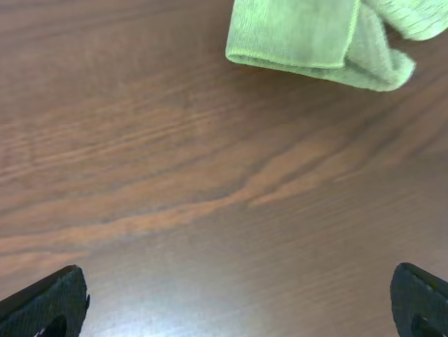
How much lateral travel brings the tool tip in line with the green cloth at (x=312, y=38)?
right by 6.5 cm

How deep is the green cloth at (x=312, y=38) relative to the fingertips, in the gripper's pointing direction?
21.4 cm

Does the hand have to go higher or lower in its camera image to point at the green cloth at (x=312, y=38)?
up

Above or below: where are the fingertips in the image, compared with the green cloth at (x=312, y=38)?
below

